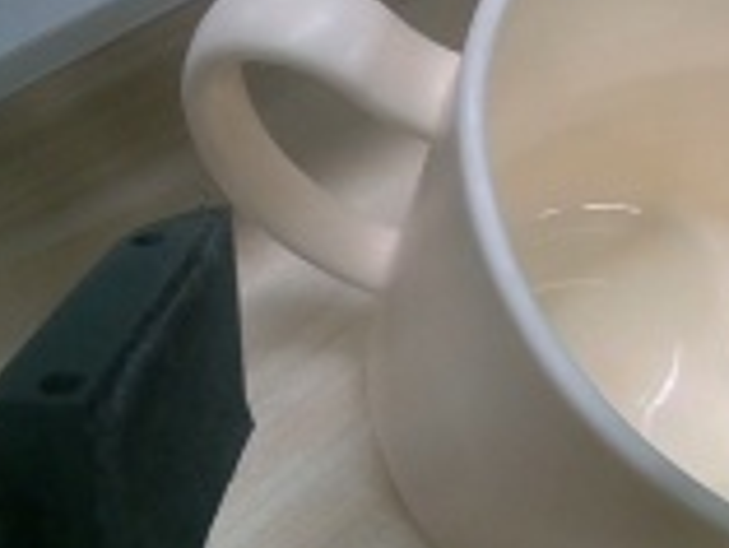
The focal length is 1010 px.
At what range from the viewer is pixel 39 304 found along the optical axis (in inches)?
7.01

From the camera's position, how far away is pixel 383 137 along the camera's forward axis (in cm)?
19.6

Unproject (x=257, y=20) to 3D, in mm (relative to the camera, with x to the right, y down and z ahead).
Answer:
(-12, -29, 116)

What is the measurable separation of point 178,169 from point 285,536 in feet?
0.225

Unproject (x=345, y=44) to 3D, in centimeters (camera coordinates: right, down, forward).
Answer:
(-0.2, -2.6, 11.3)

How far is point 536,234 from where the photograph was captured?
0.603 ft

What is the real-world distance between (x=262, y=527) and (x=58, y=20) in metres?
0.098

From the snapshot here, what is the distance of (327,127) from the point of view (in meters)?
0.195

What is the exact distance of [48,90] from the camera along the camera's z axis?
0.628 ft

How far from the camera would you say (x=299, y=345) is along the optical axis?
180 millimetres

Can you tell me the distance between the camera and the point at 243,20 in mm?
118

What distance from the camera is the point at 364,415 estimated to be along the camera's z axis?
176 mm

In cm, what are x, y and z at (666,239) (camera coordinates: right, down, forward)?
(5.6, -0.7, 18.4)

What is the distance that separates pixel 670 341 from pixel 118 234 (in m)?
0.101

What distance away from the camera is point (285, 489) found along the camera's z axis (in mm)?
172
